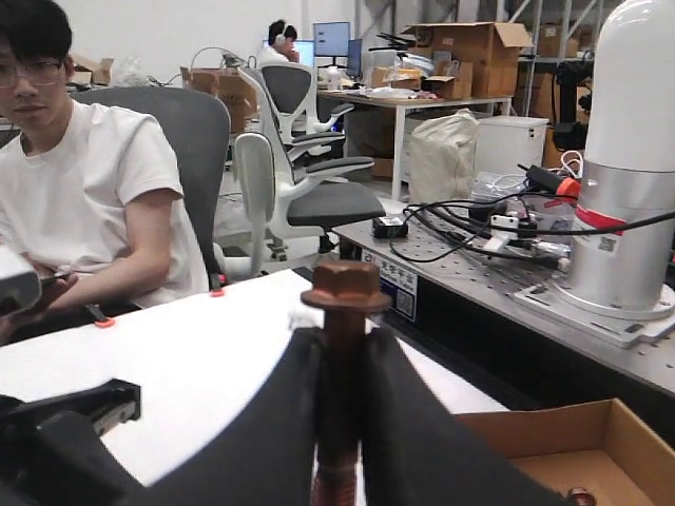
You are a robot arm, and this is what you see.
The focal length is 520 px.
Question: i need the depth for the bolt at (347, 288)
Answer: 10.8 centimetres

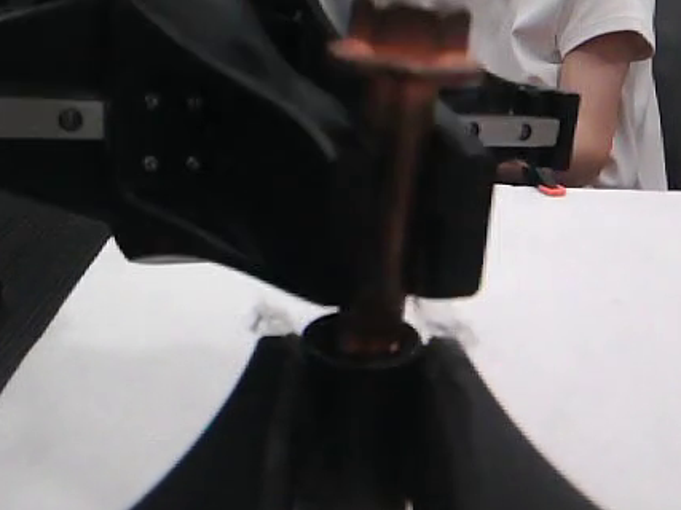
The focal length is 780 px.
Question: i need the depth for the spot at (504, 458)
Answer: 8.5 centimetres

